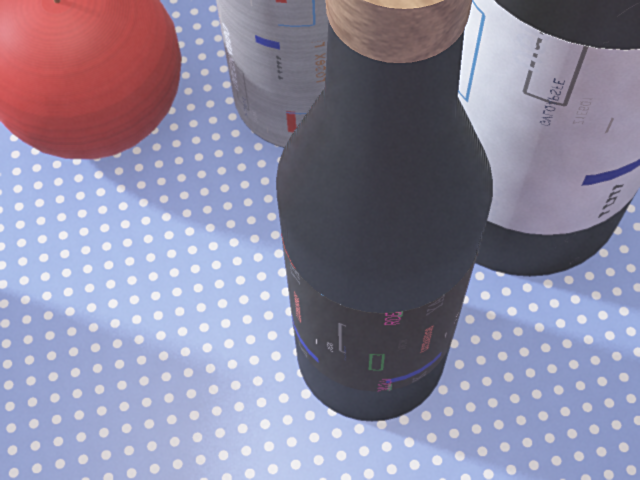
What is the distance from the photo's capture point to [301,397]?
392 mm

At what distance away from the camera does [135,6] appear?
1.284 ft

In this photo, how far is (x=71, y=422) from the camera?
1.277ft

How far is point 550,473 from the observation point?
377 mm

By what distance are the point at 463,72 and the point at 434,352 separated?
93mm

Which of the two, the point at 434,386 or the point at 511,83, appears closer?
the point at 511,83

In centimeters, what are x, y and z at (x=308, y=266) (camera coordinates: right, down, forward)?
(-0.3, 0.7, 27.5)

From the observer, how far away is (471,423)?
15.19 inches

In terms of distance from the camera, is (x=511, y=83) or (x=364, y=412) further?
(x=364, y=412)

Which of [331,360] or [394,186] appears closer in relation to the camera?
[394,186]

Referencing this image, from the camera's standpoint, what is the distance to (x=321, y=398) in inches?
15.14

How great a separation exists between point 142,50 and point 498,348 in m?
0.183

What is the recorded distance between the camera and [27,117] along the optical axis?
1.275ft

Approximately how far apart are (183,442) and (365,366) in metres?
0.096

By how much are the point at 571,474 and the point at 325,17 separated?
19.3cm

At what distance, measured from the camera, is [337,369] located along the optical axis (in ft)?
1.112

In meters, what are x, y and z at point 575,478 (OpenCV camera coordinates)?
(0.096, 0.090, 0.376)

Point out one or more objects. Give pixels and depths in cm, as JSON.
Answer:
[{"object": "bottle", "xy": [382, 207], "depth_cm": 24.4}]
